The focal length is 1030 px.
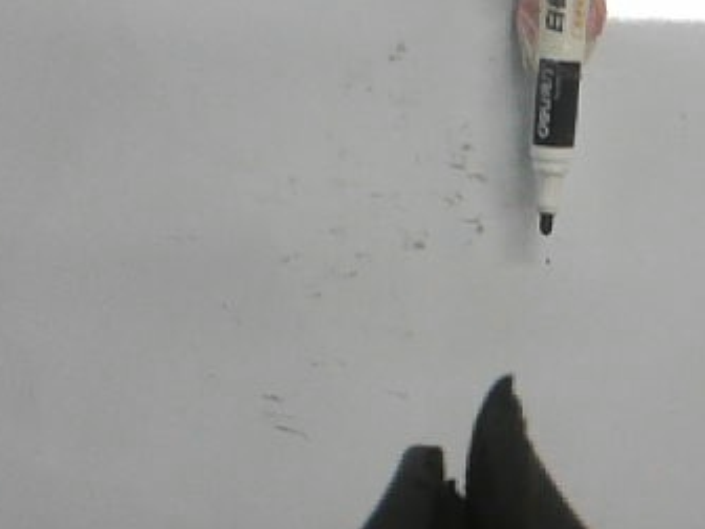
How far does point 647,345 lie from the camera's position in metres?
0.369

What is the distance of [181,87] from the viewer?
37.3cm

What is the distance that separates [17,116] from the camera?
0.384 m

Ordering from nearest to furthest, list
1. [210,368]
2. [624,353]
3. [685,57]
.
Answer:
[685,57] < [624,353] < [210,368]

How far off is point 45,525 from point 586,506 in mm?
211

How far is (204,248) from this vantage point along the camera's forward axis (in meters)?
0.385

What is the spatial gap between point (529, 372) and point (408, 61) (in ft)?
0.398

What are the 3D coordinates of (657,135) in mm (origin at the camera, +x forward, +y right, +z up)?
(352, 107, 45)

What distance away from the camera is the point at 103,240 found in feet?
1.279

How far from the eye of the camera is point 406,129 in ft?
1.198

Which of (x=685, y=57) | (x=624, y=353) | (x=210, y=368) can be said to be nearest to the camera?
(x=685, y=57)

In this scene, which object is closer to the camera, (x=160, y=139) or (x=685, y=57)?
(x=685, y=57)

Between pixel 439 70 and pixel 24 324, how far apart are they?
181 millimetres

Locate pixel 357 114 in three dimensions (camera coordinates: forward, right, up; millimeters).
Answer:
(366, 2, 53)

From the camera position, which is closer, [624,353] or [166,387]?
[624,353]

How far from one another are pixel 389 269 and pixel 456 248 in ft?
0.085

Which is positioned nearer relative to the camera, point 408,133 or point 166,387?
point 408,133

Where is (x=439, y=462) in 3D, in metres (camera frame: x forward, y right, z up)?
(0.118, 0.010, -0.023)

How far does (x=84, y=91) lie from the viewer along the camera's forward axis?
0.378 meters

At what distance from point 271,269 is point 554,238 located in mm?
104

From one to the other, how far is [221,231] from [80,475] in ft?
0.370

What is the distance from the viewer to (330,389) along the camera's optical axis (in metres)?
0.390

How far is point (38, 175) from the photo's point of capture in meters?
0.388
